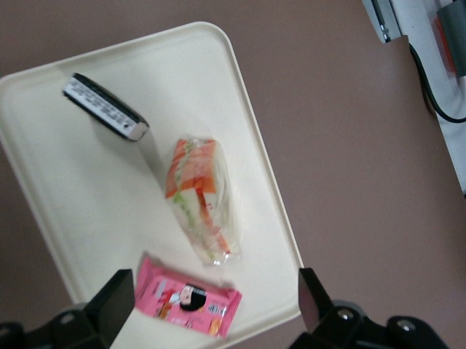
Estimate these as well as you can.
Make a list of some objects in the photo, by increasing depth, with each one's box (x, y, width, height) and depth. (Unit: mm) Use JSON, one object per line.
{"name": "wrapped sandwich", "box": [165, 138, 75, 127], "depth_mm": 231}
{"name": "pink snack package", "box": [135, 257, 107, 80], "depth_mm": 307}
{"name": "white tray", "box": [0, 23, 302, 326], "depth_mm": 319}

